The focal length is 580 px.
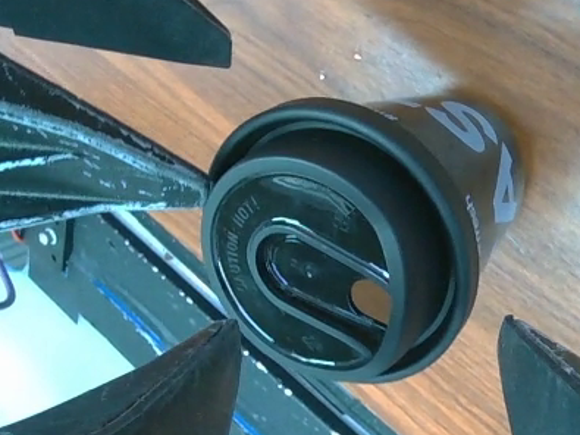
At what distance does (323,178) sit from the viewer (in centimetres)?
14.4

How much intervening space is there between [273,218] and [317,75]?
0.132 metres

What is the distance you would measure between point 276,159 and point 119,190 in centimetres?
4.5

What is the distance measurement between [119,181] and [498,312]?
0.570 ft

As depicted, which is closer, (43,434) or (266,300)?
(43,434)

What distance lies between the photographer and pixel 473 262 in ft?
0.480

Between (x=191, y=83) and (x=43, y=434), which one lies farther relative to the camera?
(x=191, y=83)

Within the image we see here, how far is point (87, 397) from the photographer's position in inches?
3.80

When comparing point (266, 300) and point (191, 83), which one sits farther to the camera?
point (191, 83)

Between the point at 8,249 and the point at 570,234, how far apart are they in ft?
1.594

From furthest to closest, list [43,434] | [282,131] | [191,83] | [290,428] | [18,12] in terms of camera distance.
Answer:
[290,428], [191,83], [18,12], [282,131], [43,434]

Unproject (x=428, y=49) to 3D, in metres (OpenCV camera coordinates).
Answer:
(0.056, -0.068, 0.233)

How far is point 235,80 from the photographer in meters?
0.308

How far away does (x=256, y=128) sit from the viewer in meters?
0.166

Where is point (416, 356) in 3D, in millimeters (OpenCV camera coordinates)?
(36, 39, 158)

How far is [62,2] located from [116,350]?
1.160ft

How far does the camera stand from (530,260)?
0.233 m

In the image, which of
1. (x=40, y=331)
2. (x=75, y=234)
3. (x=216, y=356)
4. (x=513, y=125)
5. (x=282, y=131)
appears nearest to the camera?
(x=216, y=356)

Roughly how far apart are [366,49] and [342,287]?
0.438 feet

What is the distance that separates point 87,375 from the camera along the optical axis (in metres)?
0.541

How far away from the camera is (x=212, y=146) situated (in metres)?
0.337

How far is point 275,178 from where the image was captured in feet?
0.503

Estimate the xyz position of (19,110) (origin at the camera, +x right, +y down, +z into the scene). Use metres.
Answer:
(-0.057, -0.022, 0.134)
